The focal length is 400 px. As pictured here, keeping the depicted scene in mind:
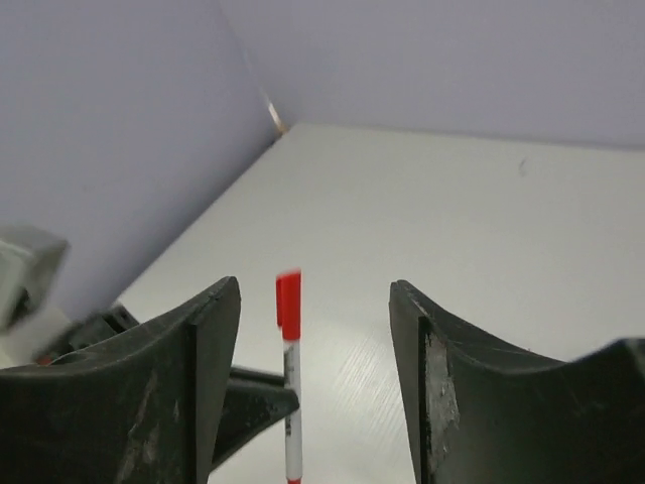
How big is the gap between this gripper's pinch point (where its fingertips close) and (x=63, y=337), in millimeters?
139

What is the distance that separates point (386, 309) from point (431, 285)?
59 millimetres

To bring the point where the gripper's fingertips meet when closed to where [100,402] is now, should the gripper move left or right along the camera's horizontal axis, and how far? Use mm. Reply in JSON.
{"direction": "left", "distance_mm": 33}

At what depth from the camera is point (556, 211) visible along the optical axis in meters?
0.469

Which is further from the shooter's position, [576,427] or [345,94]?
[345,94]

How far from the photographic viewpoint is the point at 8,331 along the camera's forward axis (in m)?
0.180

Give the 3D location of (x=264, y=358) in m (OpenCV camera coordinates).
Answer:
(-0.077, 0.140, 0.463)

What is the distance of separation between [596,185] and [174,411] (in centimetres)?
53.5

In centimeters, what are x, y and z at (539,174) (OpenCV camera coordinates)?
(27.5, -8.4, 51.6)

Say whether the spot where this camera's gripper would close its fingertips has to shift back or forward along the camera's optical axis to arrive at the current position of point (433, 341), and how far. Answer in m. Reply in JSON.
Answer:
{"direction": "back", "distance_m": 0.061}

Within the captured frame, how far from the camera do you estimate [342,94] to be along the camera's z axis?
2.362 ft

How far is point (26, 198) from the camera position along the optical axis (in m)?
0.558

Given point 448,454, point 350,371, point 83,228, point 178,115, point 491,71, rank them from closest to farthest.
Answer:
point 448,454, point 350,371, point 491,71, point 83,228, point 178,115

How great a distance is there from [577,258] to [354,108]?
0.462 m

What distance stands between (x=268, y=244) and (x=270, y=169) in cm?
20.0

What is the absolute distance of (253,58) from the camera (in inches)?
30.85

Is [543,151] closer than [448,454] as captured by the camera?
No

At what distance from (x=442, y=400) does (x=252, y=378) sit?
0.567 ft

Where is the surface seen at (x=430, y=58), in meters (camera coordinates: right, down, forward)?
(0.145, -0.259, 0.568)

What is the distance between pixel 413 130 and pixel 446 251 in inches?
11.06

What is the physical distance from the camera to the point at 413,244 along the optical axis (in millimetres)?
508

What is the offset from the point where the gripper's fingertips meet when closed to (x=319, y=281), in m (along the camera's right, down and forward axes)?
(-0.010, 0.039, 0.368)

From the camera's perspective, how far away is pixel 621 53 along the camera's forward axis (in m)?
0.432

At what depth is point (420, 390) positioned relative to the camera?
0.333 ft

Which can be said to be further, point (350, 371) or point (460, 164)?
point (460, 164)

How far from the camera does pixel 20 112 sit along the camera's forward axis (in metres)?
0.531

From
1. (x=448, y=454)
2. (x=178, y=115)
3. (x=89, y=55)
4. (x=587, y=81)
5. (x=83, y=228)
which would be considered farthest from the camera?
(x=178, y=115)
